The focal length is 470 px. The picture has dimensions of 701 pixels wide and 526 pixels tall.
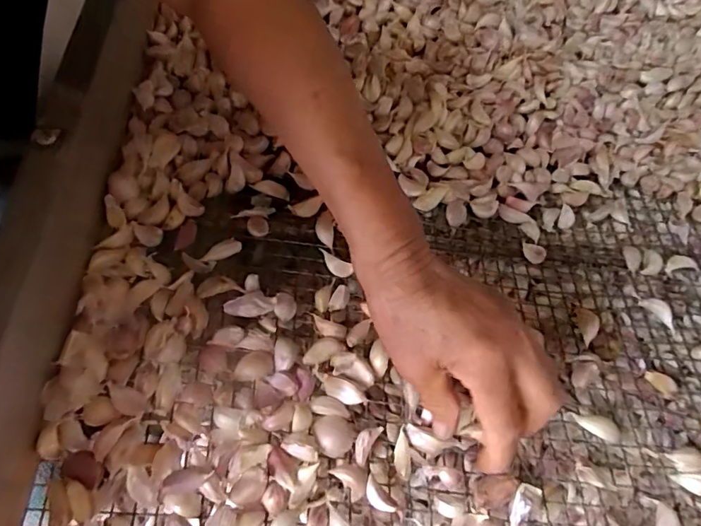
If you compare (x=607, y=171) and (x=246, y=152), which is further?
(x=607, y=171)

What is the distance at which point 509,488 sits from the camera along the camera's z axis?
0.998 feet

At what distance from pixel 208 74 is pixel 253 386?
295mm

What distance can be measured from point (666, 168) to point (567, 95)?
0.390 ft

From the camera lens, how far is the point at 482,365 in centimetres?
24.3

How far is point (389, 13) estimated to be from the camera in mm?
485

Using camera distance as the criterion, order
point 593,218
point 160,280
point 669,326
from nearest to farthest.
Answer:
point 160,280 < point 669,326 < point 593,218

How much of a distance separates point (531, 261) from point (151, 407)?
0.318 m

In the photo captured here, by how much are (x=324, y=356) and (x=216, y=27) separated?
0.221 metres

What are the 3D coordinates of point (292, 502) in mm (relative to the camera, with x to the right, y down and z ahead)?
(-36, 147, 285)

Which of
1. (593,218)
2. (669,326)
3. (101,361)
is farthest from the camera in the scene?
(593,218)

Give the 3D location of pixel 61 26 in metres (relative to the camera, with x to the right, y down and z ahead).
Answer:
(-0.266, -0.217, 0.419)

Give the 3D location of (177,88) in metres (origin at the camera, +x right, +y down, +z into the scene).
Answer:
(-0.161, -0.162, 0.427)

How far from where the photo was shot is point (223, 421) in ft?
0.983

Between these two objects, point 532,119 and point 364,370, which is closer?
point 364,370

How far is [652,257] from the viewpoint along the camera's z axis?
1.348ft

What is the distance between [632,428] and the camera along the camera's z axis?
351 millimetres

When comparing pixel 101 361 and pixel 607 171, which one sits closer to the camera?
pixel 101 361

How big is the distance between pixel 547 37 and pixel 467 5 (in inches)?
3.60

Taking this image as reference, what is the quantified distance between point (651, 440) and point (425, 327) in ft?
0.736

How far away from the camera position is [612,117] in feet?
1.557

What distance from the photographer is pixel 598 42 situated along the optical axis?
0.509 m

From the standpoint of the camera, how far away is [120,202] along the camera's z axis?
0.356m
